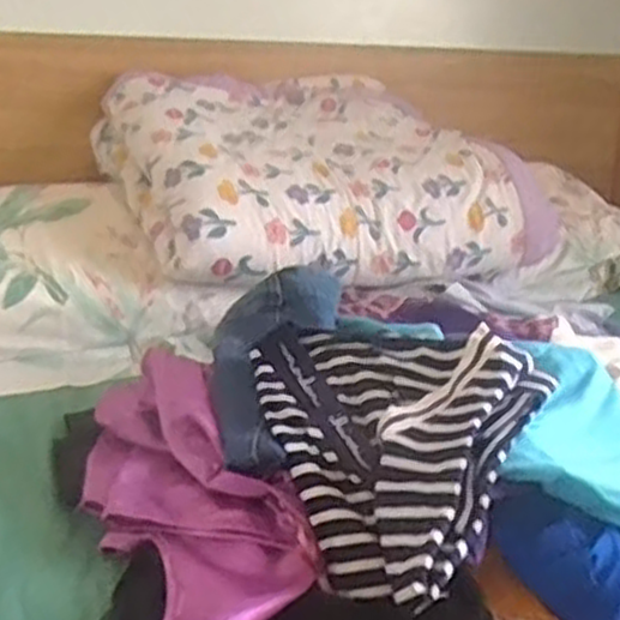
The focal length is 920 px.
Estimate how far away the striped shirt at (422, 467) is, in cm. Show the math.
Endpoints: (254, 386), (556, 386)
Actual size ≈ 24.8 cm
Size in pixels = 556 - 254 = 302 px
Distance = focal length · actual size / size in pixels = 920 · 24.8 / 302 = 75.5 cm
